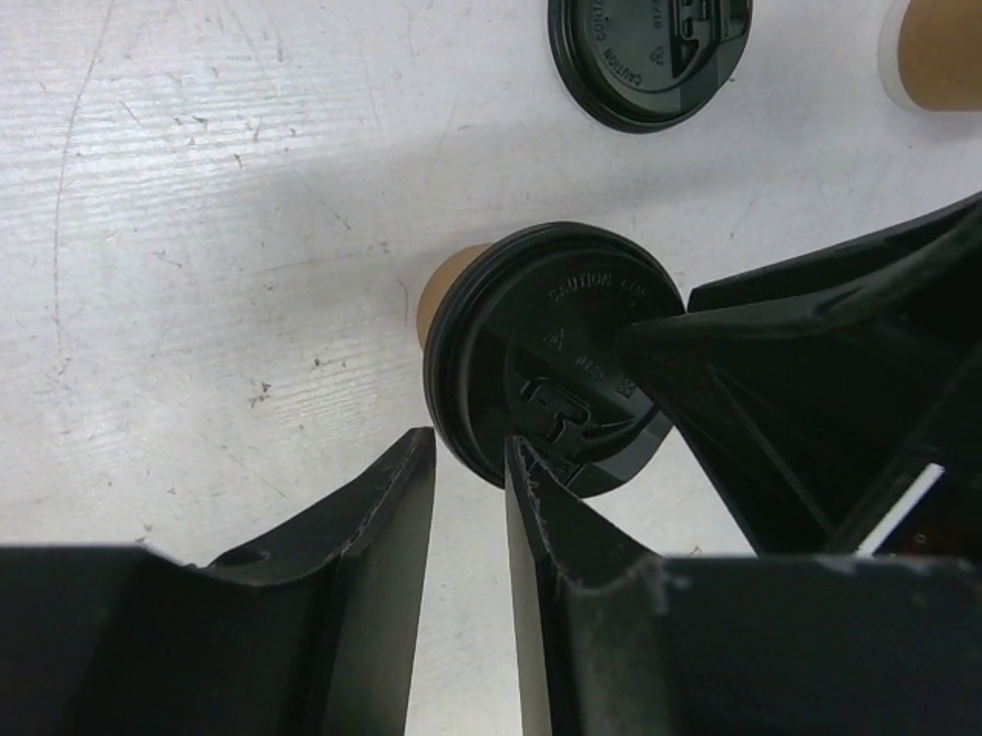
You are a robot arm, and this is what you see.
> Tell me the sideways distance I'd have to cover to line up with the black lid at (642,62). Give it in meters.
Just about 0.066 m to the right.
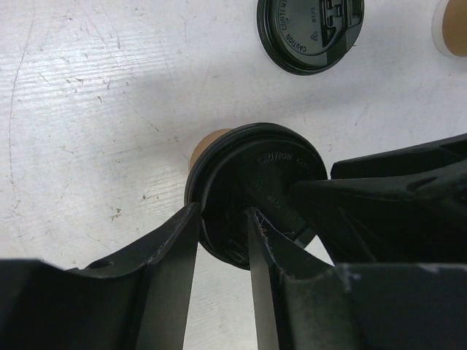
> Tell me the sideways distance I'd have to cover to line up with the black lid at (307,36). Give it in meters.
Just about 0.063 m to the right.
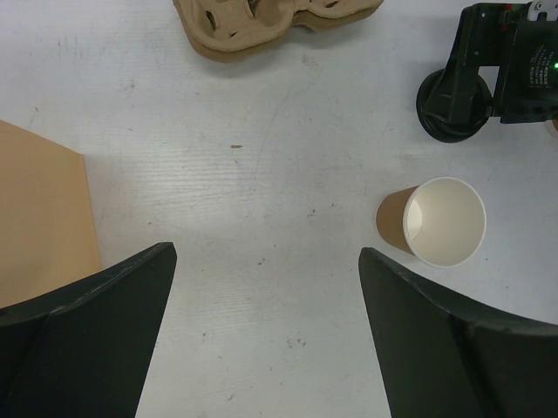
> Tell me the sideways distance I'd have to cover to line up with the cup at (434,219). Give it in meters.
Just about 0.192 m to the right.
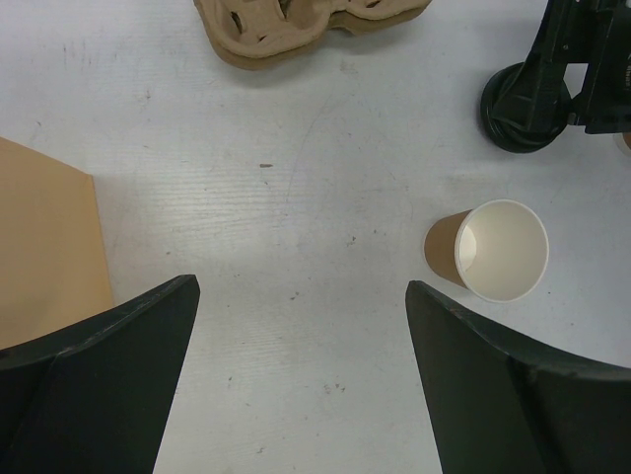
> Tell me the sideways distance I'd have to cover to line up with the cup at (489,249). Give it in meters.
Just about 0.186 m to the right.
